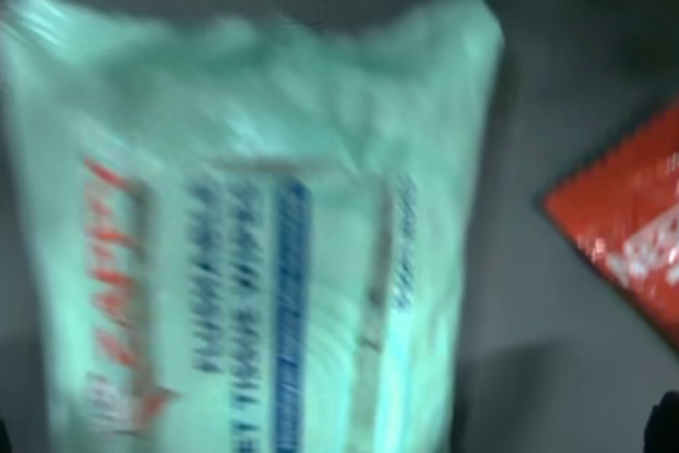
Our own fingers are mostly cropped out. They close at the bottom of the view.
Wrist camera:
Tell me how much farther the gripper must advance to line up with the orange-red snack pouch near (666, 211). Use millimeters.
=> 31 millimeters in the pointing direction.
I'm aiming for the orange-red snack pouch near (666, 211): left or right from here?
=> Looks like right.
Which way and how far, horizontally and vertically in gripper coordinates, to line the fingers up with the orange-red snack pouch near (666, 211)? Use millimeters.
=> The gripper should go 62 millimeters to the right and 23 millimeters up.
